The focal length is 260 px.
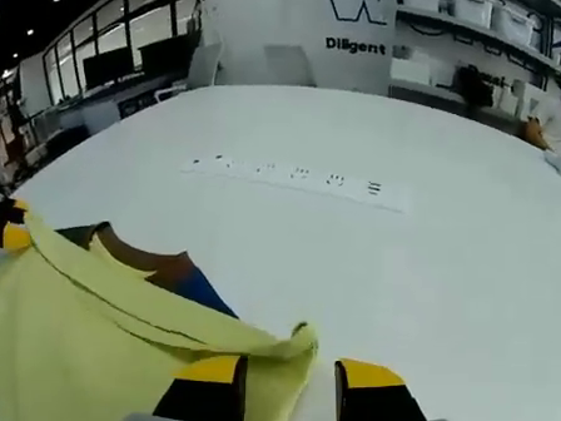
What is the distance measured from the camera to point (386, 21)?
1727mm

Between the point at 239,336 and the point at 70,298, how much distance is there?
0.490ft

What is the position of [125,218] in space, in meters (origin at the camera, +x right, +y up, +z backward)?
(-0.165, -0.005, -0.247)

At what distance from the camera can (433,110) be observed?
2.089 ft

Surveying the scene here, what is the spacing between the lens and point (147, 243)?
0.21 metres

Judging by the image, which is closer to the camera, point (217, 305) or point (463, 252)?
point (217, 305)

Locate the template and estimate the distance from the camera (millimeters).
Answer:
(164, 270), 181 millimeters

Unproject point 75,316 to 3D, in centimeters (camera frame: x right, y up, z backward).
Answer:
(-15.5, -7.4, -14.2)

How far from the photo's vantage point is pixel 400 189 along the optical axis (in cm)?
27.3

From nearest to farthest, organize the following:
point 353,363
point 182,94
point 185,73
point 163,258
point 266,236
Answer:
point 353,363
point 163,258
point 266,236
point 182,94
point 185,73

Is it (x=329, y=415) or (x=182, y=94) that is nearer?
(x=329, y=415)

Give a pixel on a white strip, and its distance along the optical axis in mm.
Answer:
(296,179), 291 mm

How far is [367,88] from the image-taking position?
212.8cm

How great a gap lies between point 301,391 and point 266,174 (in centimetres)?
23.5

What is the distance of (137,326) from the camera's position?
0.467 feet

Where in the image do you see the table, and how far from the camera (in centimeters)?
(471, 288), 15.9 centimeters

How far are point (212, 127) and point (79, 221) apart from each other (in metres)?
0.30

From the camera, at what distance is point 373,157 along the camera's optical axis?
0.34 m

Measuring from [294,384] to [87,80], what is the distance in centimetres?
292.8

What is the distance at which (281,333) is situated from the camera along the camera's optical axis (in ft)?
0.47

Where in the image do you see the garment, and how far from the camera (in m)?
[70, 338], 0.125 m
